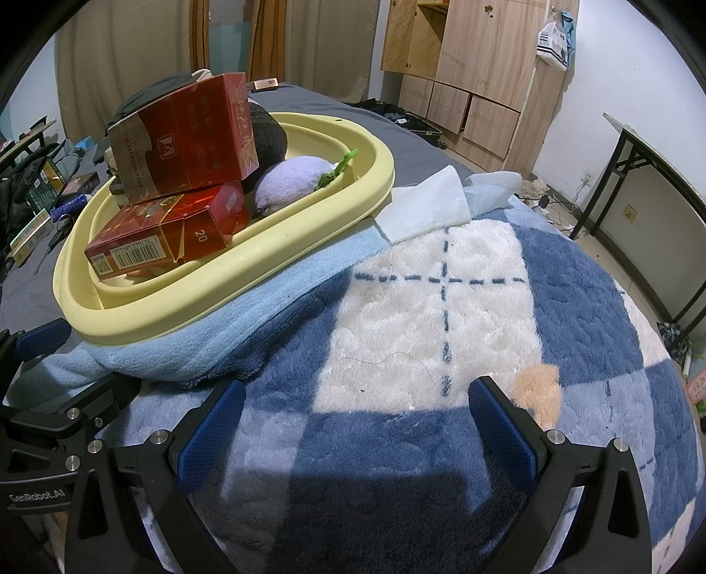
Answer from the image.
So how far away from us is pixel 458,132 in this picture?
1: 146 cm 2: 101 cm
=> 1
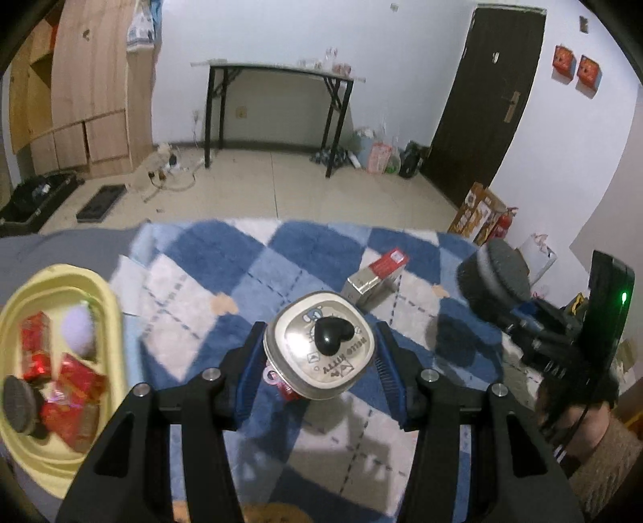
So how far away from us is pixel 179,83 in this picture?
1: 243 cm 2: 464 cm 3: 127 cm
=> 3
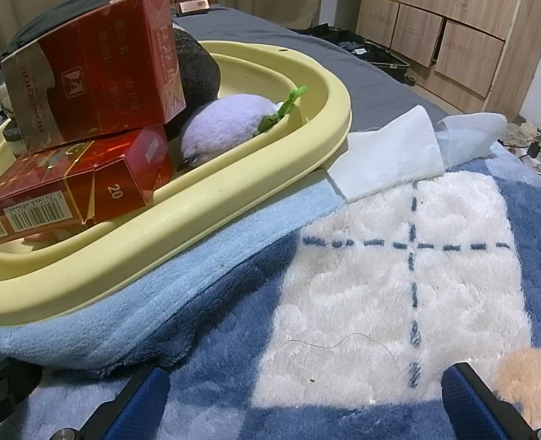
So how far away from us is pixel 446,71 in this picture?
1: 100 cm 2: 68 cm 3: 147 cm 4: 216 cm
=> 3
